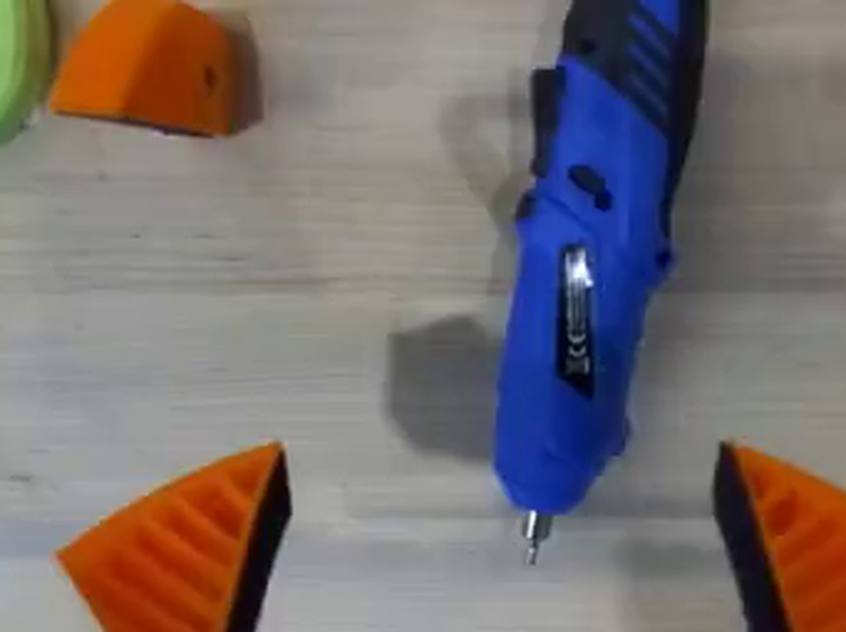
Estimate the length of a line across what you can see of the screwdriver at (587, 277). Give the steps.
Actual size ≈ 4.6 cm
Edge pixels: (517, 269), (655, 285)
Size in pixels = √((655 − 517)² + (285 − 269)²) = 139 px
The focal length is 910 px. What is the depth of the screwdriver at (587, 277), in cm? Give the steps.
Distance = focal length × actual size ÷ size in pixels = 910 × 4.6 ÷ 139 = 30.1 cm
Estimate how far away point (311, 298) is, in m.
0.345
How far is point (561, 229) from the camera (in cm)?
29.4
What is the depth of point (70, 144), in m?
0.334
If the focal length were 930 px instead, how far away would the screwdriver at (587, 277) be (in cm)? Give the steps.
Distance = focal length × actual size ÷ size in pixels = 930 × 4.6 ÷ 139 = 30.8 cm
